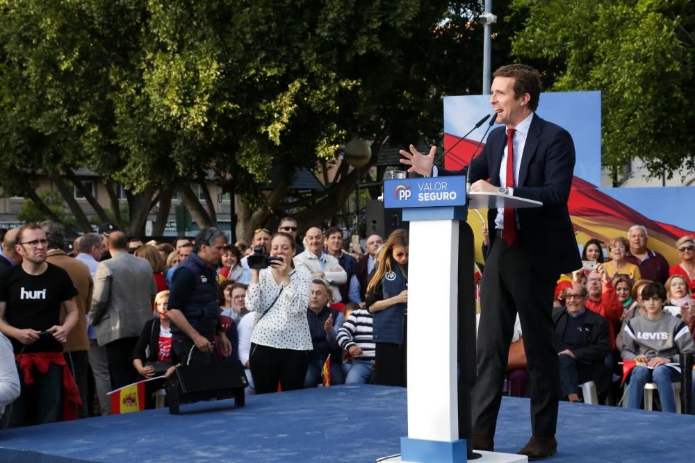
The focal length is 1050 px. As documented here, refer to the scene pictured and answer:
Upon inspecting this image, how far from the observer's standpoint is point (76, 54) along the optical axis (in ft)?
77.2

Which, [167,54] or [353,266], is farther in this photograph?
[167,54]

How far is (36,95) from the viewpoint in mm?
25422

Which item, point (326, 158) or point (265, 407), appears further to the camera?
point (326, 158)

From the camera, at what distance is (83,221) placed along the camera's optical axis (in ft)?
103

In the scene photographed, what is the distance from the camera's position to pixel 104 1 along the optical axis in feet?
75.8

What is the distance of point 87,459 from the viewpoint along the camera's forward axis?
18.2 feet

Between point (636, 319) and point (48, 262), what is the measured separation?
5.16 metres

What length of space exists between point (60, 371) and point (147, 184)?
631 inches

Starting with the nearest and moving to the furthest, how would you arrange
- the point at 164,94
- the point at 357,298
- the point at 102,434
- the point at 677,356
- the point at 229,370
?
the point at 102,434
the point at 229,370
the point at 677,356
the point at 357,298
the point at 164,94

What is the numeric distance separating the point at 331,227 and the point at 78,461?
696cm

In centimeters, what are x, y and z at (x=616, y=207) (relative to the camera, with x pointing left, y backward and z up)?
(-330, -1295, 30)

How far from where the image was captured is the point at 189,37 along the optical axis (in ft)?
72.7

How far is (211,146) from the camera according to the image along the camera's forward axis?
76.4 ft

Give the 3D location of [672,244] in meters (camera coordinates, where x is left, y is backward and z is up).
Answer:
(-3.89, -12.59, -0.16)

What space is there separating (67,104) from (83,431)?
18994mm

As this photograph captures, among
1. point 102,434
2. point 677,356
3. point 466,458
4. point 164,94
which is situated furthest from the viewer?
point 164,94

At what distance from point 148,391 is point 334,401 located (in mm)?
1871

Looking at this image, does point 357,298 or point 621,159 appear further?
point 621,159

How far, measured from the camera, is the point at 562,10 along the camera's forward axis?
23.1 metres

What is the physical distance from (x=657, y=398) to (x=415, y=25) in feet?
52.2

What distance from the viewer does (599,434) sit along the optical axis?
617 centimetres

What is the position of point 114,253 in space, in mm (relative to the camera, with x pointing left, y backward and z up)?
(2171, -9805, -207)
